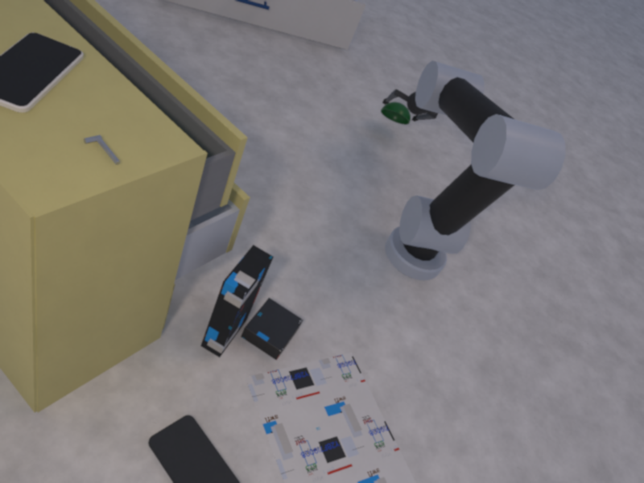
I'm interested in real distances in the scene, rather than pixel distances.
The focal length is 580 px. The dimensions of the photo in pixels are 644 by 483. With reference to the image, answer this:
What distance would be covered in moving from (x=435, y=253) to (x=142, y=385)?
25.67 inches

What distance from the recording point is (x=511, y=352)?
119.9 cm

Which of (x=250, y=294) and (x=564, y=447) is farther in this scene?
(x=564, y=447)

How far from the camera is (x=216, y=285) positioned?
106.3 centimetres

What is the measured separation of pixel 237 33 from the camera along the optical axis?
1.693 m

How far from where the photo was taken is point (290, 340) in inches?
40.67

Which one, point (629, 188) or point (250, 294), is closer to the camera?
point (250, 294)

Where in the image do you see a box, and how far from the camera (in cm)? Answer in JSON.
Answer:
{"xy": [236, 299], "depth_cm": 85.9}

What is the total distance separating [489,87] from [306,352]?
1.379m

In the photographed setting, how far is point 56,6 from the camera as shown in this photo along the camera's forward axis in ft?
2.837

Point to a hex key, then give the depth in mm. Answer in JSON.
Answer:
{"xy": [103, 146], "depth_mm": 625}

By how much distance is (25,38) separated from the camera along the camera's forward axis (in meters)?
0.697

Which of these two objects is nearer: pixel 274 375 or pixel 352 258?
pixel 274 375

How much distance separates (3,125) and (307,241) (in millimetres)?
694

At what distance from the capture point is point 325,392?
98.8cm

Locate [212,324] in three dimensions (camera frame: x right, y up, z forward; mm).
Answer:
(-173, -130, 918)

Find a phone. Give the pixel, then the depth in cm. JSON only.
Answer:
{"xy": [34, 70], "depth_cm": 66.4}

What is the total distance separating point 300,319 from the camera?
3.400ft

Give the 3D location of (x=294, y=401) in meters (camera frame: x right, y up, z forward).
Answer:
(-0.046, -0.263, 0.957)

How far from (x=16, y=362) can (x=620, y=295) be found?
1343 mm
